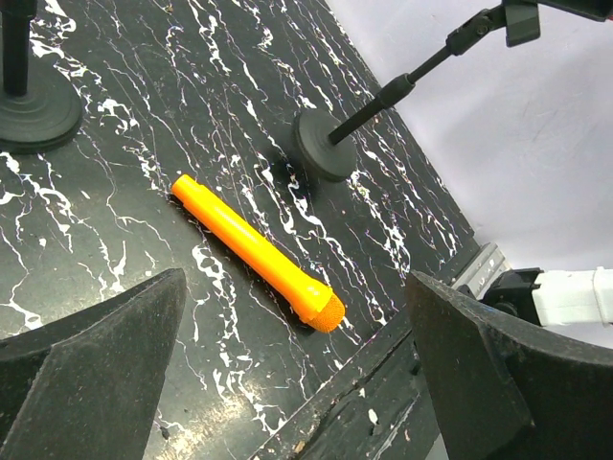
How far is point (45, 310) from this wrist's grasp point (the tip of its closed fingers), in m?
0.255

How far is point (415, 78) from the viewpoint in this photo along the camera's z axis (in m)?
0.410

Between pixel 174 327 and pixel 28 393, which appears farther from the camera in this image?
pixel 174 327

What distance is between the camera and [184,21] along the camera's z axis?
0.531 m

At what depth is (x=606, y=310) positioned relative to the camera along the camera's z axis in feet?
1.389

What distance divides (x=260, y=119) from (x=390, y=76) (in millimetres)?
404

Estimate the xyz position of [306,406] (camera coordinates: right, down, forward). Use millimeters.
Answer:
(7, 185, 398)

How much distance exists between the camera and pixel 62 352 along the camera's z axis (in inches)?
2.83

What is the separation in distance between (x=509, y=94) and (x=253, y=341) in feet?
2.054

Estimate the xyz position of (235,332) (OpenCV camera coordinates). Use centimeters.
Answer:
(-6.6, 10.1, 38.5)

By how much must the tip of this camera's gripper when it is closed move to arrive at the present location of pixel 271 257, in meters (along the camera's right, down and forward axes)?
(-0.028, 0.008, 0.253)

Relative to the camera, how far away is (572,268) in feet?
2.339

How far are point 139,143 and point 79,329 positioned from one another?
368 millimetres

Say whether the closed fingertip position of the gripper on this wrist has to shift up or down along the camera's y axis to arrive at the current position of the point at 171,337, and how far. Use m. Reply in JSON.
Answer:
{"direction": "down", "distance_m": 0.020}

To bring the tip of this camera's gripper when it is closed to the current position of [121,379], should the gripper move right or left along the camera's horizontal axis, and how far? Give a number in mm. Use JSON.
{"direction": "left", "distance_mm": 44}

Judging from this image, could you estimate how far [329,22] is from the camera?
789 mm

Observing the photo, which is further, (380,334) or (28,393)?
(380,334)

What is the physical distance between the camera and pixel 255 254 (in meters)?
0.399

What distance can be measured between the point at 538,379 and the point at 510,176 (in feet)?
2.476

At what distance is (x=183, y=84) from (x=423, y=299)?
455 millimetres

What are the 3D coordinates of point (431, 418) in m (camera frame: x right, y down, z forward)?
(0.174, 0.244, 0.491)

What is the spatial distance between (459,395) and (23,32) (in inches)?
14.65

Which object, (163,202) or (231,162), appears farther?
(231,162)

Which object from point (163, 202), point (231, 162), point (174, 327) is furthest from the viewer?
point (231, 162)

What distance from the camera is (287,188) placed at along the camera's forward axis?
20.18 inches

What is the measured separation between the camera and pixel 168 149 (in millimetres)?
428

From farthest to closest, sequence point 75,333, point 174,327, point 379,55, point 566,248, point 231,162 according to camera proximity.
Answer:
1. point 379,55
2. point 566,248
3. point 231,162
4. point 174,327
5. point 75,333
